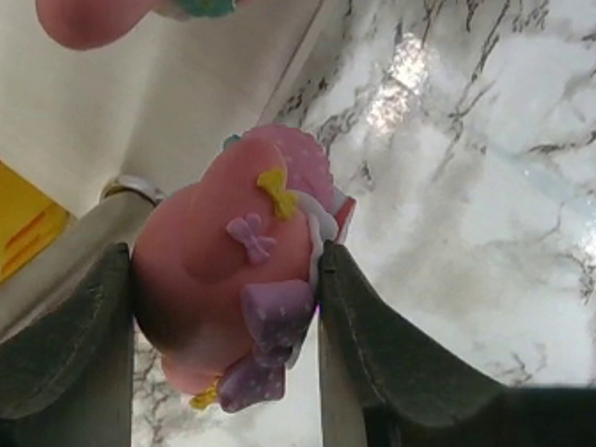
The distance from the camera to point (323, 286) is 12.3 centimeters.
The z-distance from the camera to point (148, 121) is 20.2 centimeters.
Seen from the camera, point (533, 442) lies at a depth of 3.8 centimeters.
